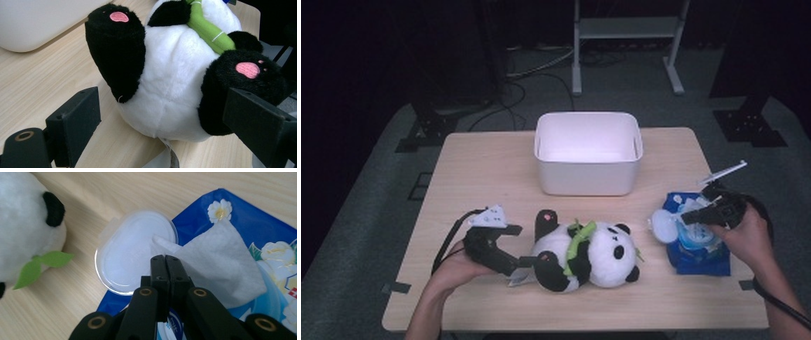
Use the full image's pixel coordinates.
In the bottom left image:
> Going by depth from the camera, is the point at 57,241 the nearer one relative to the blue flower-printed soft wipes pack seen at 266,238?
nope
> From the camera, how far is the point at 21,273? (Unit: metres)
about 0.146 m
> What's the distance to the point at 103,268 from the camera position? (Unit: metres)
about 0.144 m
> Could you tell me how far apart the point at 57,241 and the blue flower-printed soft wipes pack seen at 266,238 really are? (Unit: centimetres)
about 19.7 cm
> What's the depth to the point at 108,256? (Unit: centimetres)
about 14.4 cm
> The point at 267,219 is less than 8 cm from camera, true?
nope
